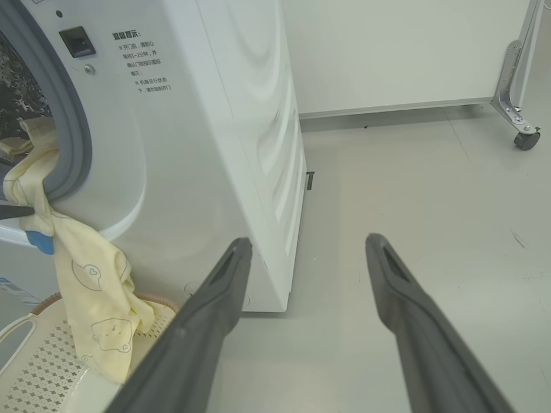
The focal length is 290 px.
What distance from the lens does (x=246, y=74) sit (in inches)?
13.95

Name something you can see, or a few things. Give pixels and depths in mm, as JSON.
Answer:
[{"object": "bare grey floor", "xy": [492, 230], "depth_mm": 572}, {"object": "washing machine", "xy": [217, 142], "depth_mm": 283}, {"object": "white partition", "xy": [404, 50], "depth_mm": 751}, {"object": "caster", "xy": [524, 140], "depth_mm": 720}, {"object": "grey seal", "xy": [72, 131], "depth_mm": 322}]

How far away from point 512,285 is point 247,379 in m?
0.501

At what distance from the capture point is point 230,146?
0.308 metres

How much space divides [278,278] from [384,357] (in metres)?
0.214

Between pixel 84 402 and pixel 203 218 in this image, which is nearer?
pixel 203 218

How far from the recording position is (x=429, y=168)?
745 millimetres

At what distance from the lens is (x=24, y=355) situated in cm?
48.7

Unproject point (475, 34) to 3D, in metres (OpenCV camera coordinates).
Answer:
(0.529, -0.458, 0.700)

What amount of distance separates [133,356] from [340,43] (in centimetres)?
83.9

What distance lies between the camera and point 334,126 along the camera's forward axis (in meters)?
0.982

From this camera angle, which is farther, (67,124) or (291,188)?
(291,188)

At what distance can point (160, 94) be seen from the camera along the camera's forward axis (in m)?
0.255

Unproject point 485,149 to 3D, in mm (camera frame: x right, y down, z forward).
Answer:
(597, -163, 756)

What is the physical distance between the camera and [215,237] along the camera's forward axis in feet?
1.273

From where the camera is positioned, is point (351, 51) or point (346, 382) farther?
point (351, 51)

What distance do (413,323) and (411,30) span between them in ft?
2.866

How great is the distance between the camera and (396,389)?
41.3 centimetres
